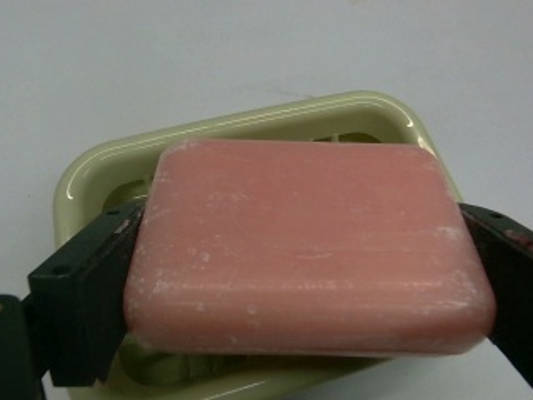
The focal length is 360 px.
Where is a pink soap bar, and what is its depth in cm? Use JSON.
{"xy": [307, 255], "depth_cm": 7.1}
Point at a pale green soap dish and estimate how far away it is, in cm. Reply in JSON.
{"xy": [363, 117], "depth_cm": 12.8}
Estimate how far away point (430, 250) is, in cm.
7.3
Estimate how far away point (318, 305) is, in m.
0.066
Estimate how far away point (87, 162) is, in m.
0.112
